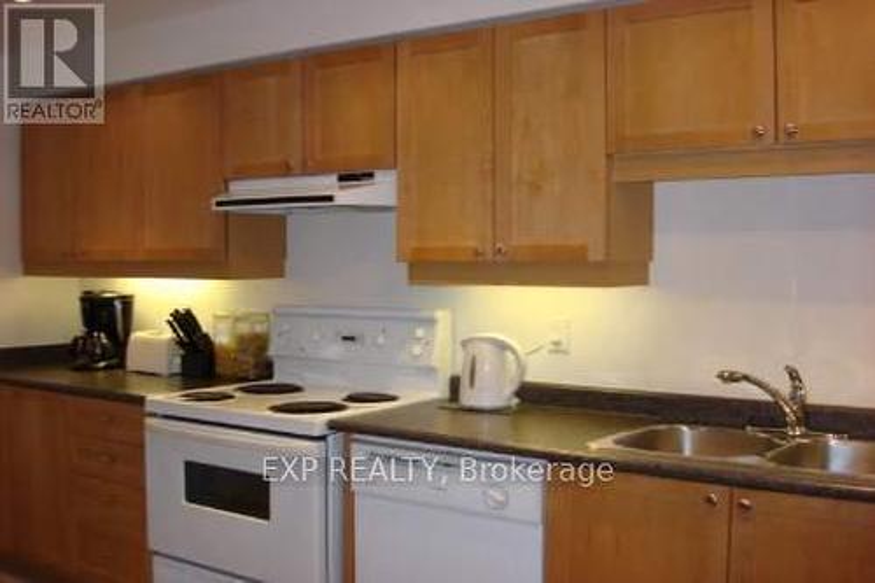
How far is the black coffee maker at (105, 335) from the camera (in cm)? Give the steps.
Edges: (101, 290), (101, 369)
True span ≈ 36.5 cm
Apparent span = 369 − 290 = 79 px
Focal length ≈ 900 px
Depth = focal length × true span / apparent span = 900 × 36.5 / 79 = 415.8 cm
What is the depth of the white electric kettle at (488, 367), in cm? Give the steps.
Edges: (492, 333), (492, 410)
True span ≈ 25.0 cm
Apparent span = 410 − 333 = 77 px
Depth = focal length × true span / apparent span = 900 × 25.0 / 77 = 292.2 cm
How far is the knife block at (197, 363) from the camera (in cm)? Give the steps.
Edges: (180, 365), (214, 365)
True span ≈ 14.6 cm
Apparent span = 214 − 180 = 34 px
Depth = focal length × true span / apparent span = 900 × 14.6 / 34 = 386.5 cm
